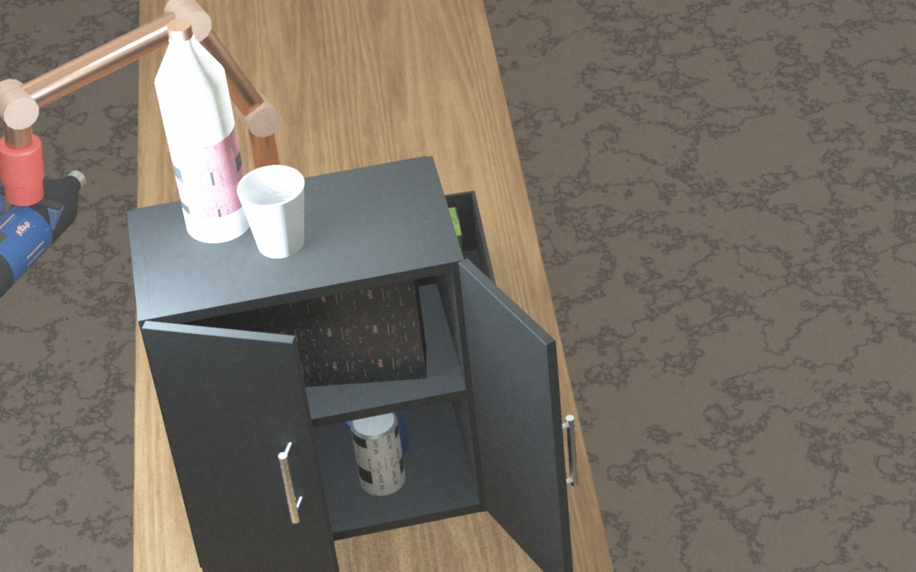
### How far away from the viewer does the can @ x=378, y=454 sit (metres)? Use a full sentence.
In this image, the depth of the can @ x=378, y=454 is roughly 2.88 metres.

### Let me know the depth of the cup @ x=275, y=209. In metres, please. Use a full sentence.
The cup @ x=275, y=209 appears at a camera distance of 2.59 metres.

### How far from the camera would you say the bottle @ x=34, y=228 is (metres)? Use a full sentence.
Relative to the camera, the bottle @ x=34, y=228 sits at a depth of 3.22 metres.

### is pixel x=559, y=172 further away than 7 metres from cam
No.

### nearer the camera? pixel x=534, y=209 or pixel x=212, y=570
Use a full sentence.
Checking pixel x=534, y=209 against pixel x=212, y=570, the one with less depth is pixel x=212, y=570.

